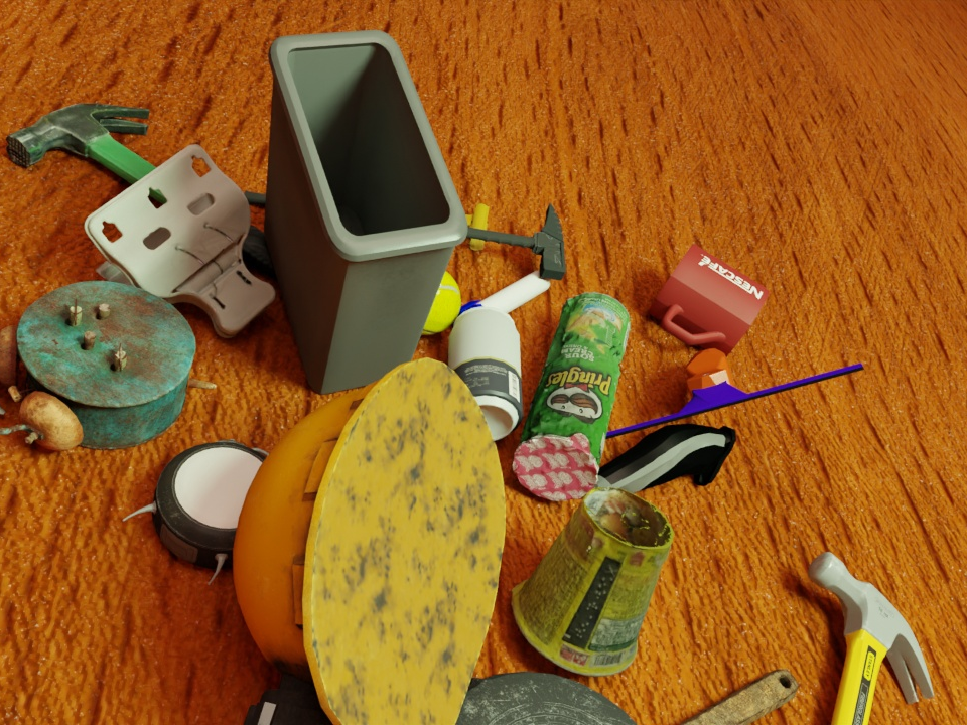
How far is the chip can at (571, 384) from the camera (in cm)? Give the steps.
Opposite edges: (594, 293), (548, 500)
Real size across the view ≈ 19.0 cm
Apparent size = √((594 − 548)² + (500 − 293)²) = 212 px
Focal length ≈ 920 px
Distance from the camera = focal length × real size / apparent size = 920 × 19.0 / 212 = 82.5 cm
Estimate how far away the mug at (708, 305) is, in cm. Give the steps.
Opposite edges: (667, 279), (748, 329)
Real size across the view ≈ 10.1 cm
Apparent size = √((748 − 667)² + (329 − 279)²) = 95 px
Distance from the camera = focal length × real size / apparent size = 920 × 10.1 / 95 = 97.8 cm
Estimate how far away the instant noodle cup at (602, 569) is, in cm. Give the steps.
Opposite edges: (620, 489), (562, 668)
Real size across the view ≈ 13.5 cm
Apparent size = √((620 − 562)² + (668 − 489)²) = 188 px
Distance from the camera = focal length × real size / apparent size = 920 × 13.5 / 188 = 66.1 cm
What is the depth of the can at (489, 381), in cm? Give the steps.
Opposite edges: (488, 308), (494, 439)
Real size across the view ≈ 11.6 cm
Apparent size = √((494 − 488)² + (439 − 308)²) = 131 px
Distance from the camera = focal length × real size / apparent size = 920 × 11.6 / 131 = 81.5 cm
